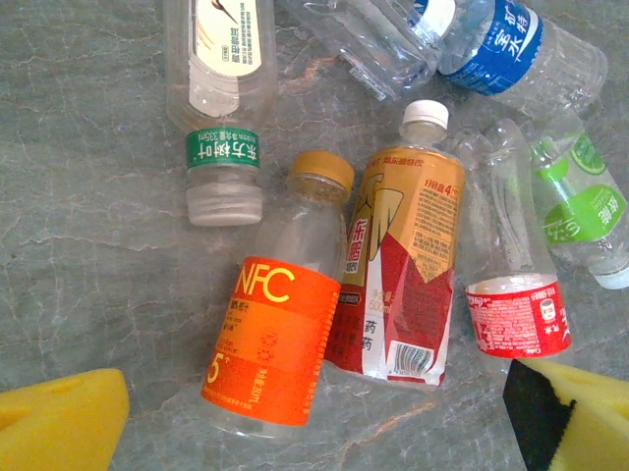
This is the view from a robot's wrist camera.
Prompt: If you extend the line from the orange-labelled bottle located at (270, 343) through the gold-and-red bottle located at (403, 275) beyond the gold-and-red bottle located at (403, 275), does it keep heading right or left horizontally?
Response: right

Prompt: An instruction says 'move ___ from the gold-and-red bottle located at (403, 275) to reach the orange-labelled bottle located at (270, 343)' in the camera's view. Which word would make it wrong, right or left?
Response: right

